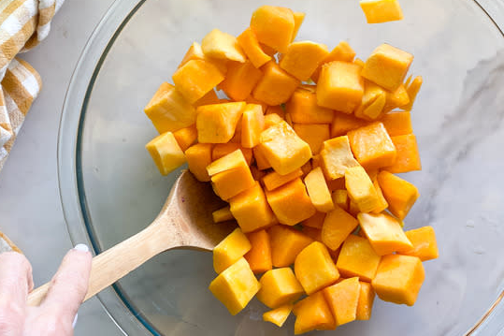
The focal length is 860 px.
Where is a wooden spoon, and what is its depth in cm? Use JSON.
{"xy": [159, 236], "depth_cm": 41.2}
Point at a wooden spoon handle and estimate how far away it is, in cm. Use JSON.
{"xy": [120, 260], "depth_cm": 39.2}
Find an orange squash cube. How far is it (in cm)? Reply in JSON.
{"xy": [235, 286], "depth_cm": 39.1}
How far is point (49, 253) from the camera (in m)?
0.46
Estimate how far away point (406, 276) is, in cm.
39.5
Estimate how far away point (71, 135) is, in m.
0.44
